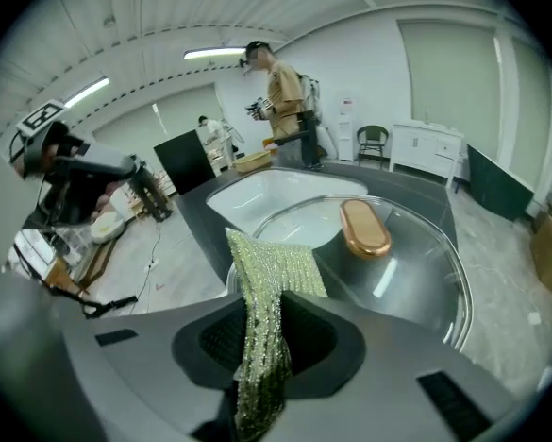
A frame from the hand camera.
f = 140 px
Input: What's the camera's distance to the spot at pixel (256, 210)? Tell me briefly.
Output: Looks like 55.3 centimeters.
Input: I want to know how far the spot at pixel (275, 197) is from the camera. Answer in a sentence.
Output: Its depth is about 57.3 centimeters.
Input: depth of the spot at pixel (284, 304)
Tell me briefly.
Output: Roughly 9.3 centimeters from the viewpoint.
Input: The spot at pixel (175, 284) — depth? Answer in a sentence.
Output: It's 112.2 centimeters away.
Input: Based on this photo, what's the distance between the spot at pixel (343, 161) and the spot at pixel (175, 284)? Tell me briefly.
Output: Approximately 337.7 centimeters.
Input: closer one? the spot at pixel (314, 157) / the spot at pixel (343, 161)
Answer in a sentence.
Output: The closer one is the spot at pixel (314, 157).
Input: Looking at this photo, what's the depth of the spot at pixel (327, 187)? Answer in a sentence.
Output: It's roughly 40.3 centimeters from the lens.
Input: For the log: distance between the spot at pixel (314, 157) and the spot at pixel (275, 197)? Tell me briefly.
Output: 21.9 centimeters or so.
